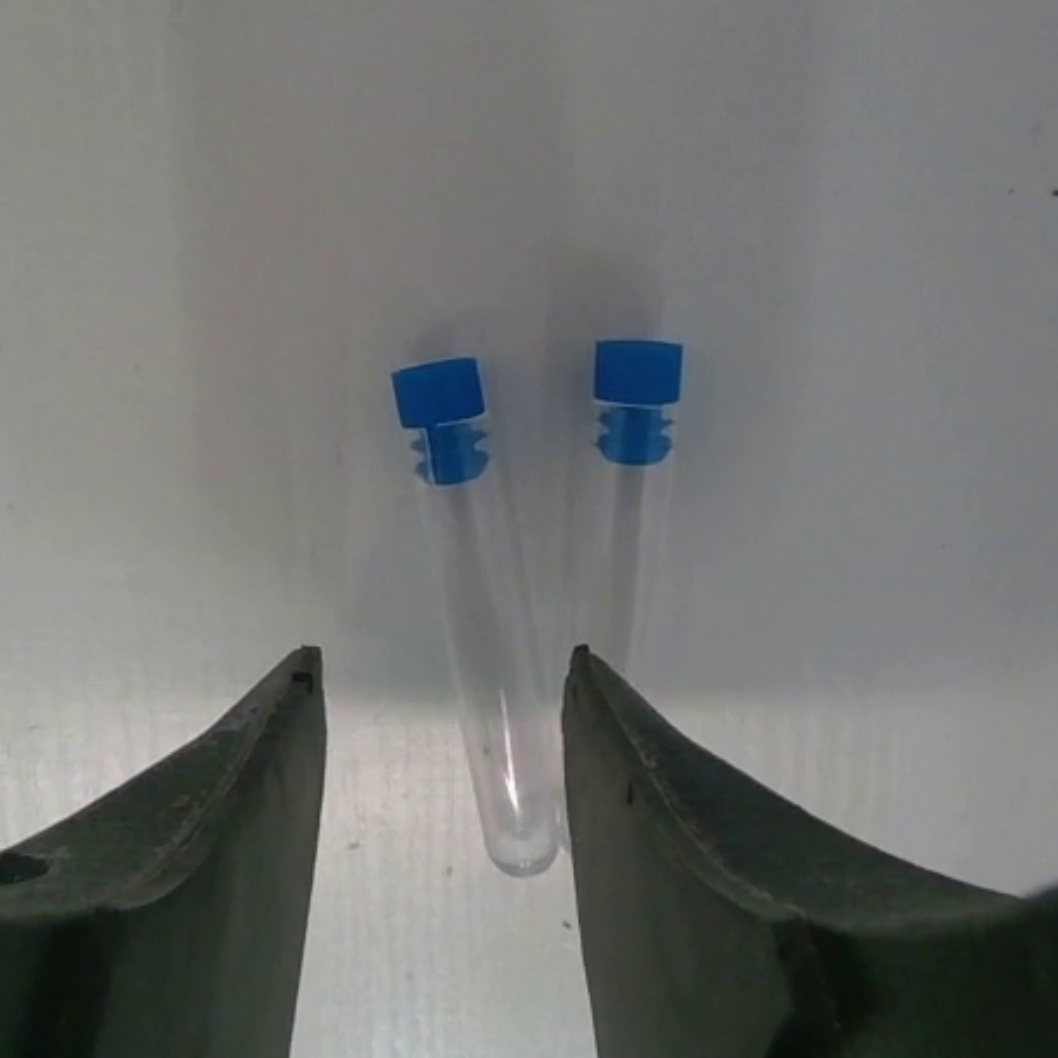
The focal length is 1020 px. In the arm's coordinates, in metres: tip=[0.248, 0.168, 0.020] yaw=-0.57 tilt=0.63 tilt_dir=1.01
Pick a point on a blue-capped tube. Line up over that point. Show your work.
Blue-capped tube: at (464, 499)
Where the gripper would land: (445, 641)
Error right in the picture ≈ 0.003 m
Error up in the picture ≈ 0.023 m
Picture right, in the arm's axes = (cos(yaw), sin(yaw)) = (cos(-0.57), sin(-0.57)) = (0.842, -0.540)
Picture up, in the arm's axes = (-sin(yaw), cos(yaw)) = (0.540, 0.842)
Move = error right · picture right + error up · picture up = 0.003 · (0.842, -0.540) + 0.023 · (0.540, 0.842) = (0.015, 0.018) m
Goal = tip + move = (0.248, 0.168) + (0.015, 0.018) = (0.263, 0.186) m
Length of the move = √(0.015² + 0.018²) = 0.023 m
Lined up already (within 0.02 m)? 0.023 ≥ 0.02, so no
